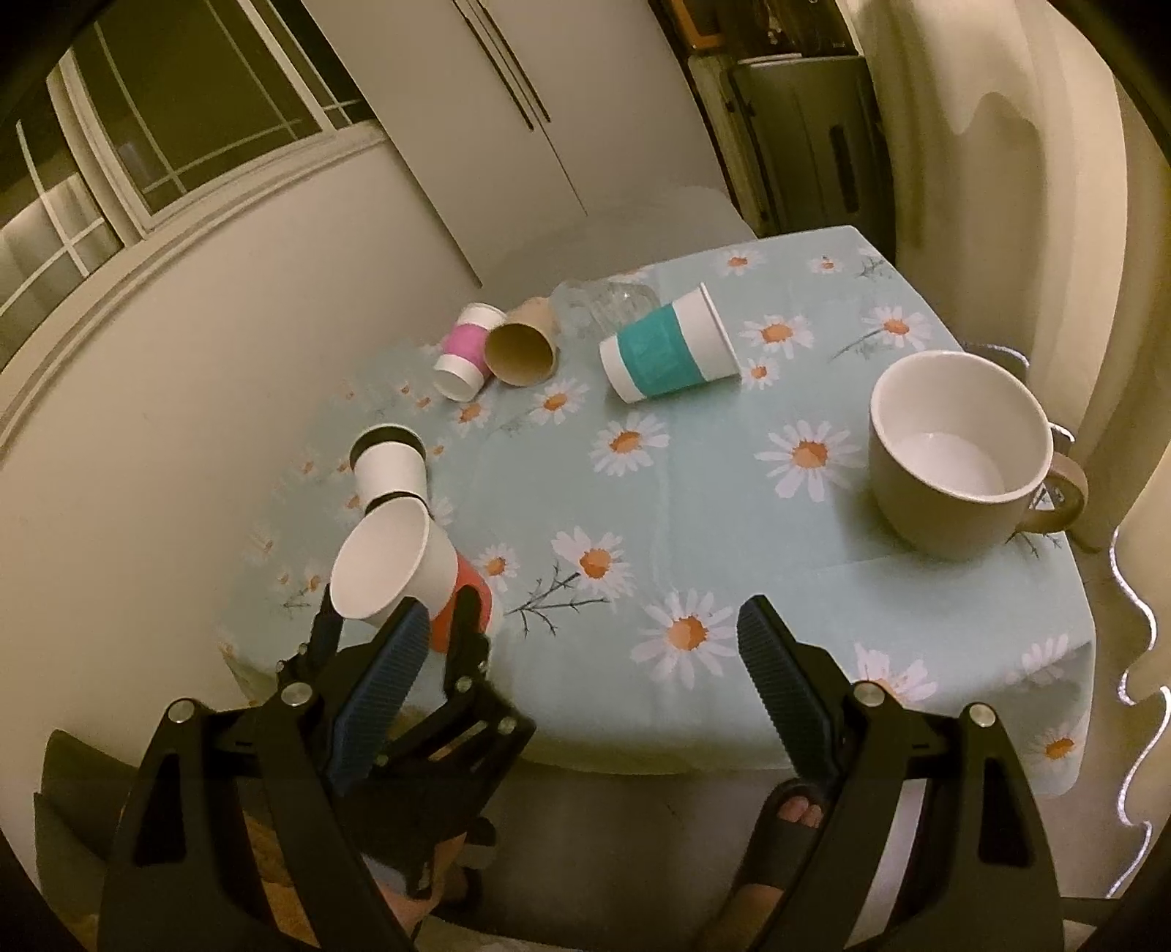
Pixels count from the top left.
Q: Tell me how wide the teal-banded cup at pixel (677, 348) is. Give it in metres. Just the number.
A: 0.060
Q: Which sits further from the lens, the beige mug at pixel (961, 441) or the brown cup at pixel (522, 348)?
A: brown cup
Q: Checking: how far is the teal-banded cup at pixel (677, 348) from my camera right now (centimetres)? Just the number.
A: 29.2
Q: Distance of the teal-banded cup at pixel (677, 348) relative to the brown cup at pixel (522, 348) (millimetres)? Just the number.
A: 190
